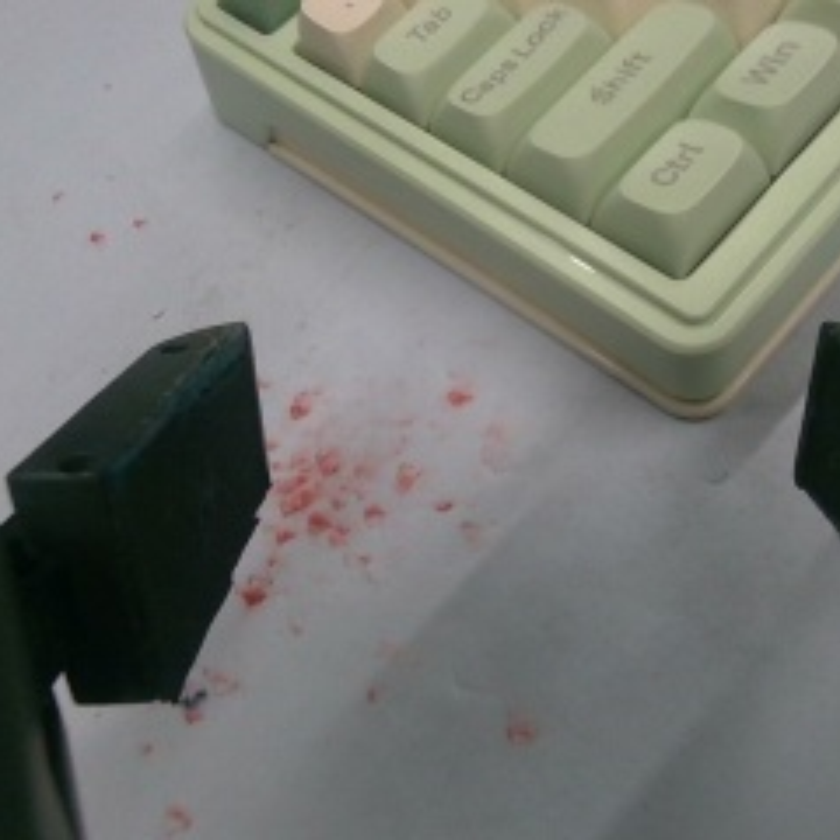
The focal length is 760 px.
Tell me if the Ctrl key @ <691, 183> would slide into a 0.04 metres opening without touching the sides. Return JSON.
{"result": true}
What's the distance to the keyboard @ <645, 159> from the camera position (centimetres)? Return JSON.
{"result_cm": 11.5}
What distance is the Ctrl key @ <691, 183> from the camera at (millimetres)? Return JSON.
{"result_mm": 111}
